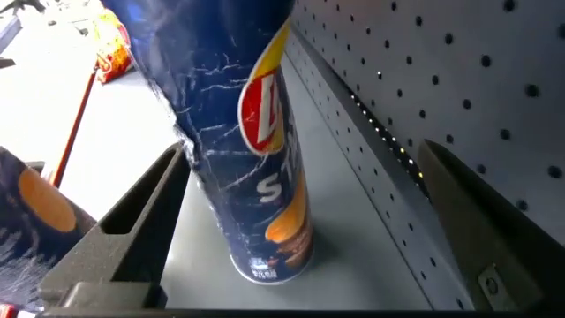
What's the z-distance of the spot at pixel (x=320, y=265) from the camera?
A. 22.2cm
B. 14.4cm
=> A
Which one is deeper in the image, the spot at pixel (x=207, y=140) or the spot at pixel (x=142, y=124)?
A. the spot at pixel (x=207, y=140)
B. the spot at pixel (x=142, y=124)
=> B
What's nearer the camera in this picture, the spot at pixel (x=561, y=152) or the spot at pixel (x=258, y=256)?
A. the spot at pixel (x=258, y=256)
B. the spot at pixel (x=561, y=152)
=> B
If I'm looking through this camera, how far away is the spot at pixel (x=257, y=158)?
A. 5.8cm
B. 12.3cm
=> B
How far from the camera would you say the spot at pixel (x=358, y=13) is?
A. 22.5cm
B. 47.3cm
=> A
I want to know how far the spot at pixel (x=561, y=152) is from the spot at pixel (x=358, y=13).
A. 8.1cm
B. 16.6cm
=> B
